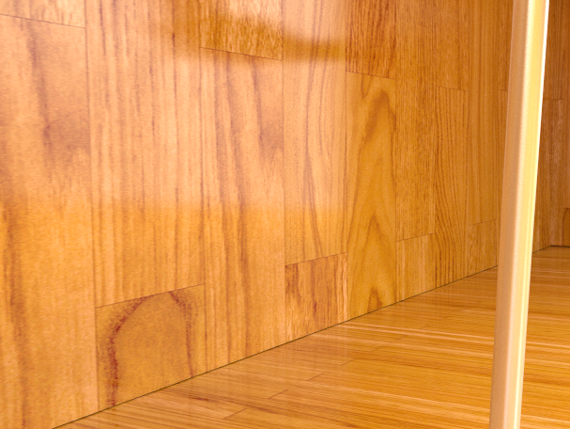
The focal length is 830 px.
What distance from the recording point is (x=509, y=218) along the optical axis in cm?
30

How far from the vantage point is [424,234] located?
1.03 metres

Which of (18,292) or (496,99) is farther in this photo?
(496,99)

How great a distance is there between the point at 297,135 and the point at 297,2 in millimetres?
121

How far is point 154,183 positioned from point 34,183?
0.11 metres

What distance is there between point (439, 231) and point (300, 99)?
0.37 metres

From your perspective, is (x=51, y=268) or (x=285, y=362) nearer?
(x=51, y=268)

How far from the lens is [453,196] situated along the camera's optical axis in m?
1.10

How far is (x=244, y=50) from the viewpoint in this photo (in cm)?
70

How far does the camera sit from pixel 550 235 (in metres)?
1.51

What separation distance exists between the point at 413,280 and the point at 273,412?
0.47 meters

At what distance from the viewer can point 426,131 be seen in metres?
1.03

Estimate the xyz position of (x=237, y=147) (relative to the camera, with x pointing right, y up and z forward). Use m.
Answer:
(-0.04, 0.06, 0.70)

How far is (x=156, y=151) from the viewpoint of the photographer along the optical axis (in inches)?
24.2

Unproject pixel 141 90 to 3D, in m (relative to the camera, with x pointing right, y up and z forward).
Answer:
(-0.10, 0.09, 0.60)

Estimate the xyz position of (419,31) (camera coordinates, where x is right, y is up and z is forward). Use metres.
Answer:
(0.16, 0.22, 1.00)

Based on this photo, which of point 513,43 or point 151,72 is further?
point 151,72

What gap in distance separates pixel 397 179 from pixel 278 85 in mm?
263

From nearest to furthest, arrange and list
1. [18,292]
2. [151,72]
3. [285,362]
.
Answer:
[18,292], [151,72], [285,362]

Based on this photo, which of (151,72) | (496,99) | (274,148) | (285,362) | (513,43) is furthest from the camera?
(496,99)

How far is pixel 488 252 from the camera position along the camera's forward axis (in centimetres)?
123

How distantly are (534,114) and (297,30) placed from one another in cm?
50

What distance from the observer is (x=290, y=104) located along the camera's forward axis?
76 cm
